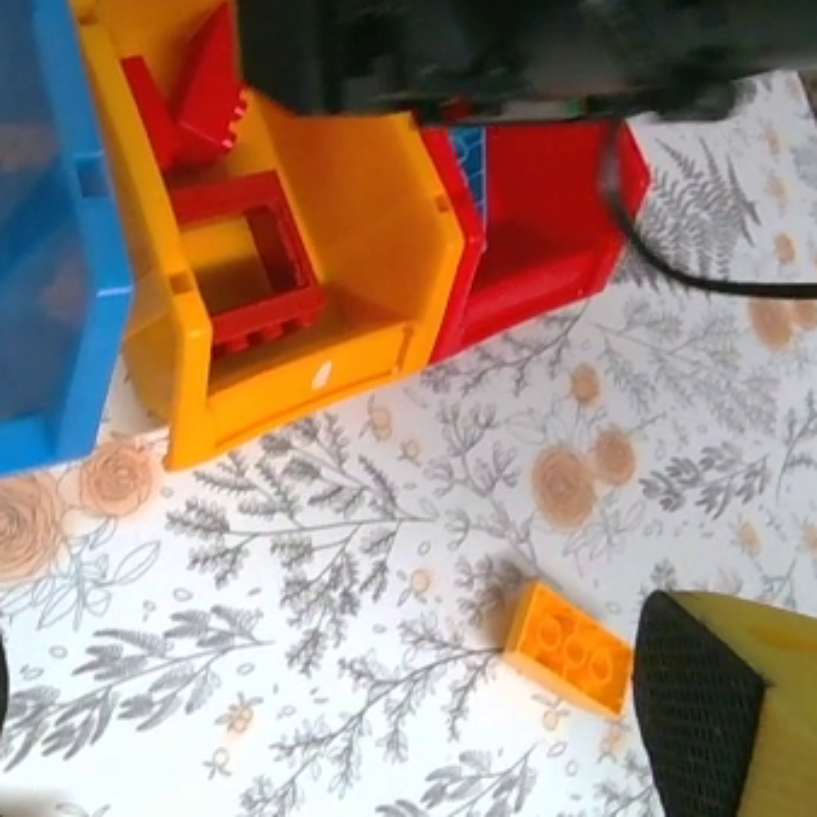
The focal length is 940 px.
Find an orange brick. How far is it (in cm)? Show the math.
Position in the image: (566, 649)
Endpoints: (547, 691), (594, 620)
Size in the image = sqrt((594 - 547)**2 + (691 - 620)**2) = 85 px
Physical size ~ 3.6 cm
Distance from the camera = focal length * physical size / size in the image = 940 * 3.6 / 85 = 39.8 cm
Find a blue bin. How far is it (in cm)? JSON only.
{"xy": [37, 170], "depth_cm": 25.5}
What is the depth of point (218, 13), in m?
0.379
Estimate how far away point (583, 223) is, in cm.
44.2
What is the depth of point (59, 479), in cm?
32.8
